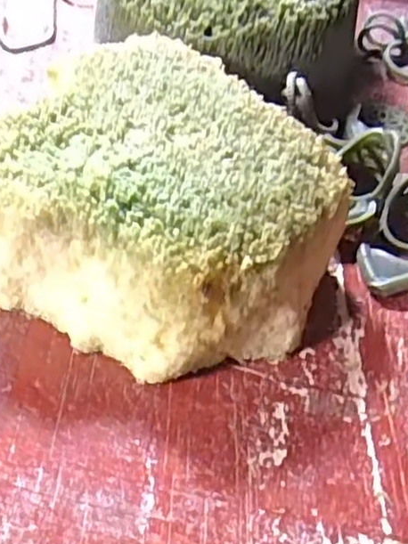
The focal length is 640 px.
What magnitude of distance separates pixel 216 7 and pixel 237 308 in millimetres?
125

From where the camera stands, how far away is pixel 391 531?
0.542ft

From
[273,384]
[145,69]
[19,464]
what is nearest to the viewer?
[19,464]

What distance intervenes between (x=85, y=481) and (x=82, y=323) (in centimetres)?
4.7

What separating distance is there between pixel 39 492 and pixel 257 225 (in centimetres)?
9.4

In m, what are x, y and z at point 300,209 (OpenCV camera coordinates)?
(0.027, -0.017, 0.186)

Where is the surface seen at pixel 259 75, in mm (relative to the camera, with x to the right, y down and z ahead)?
(20, -72, 255)

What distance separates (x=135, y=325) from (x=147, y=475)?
43 millimetres

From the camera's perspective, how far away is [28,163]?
0.622ft

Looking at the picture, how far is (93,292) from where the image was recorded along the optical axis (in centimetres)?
18.5

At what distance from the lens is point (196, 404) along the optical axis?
0.19 metres

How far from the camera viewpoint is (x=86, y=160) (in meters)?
0.19

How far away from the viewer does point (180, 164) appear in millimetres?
192

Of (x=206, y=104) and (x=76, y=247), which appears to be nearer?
(x=76, y=247)

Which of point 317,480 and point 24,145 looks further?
point 24,145

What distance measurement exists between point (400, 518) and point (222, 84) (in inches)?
5.65

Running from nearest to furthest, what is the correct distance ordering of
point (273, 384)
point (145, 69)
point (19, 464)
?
point (19, 464) < point (273, 384) < point (145, 69)

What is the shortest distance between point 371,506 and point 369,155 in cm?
13.0

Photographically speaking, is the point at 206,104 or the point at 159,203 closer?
the point at 159,203

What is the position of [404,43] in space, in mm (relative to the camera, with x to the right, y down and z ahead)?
(89, -100, 310)

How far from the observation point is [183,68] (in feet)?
0.73

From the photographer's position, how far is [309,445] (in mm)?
180

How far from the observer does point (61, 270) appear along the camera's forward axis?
0.612ft
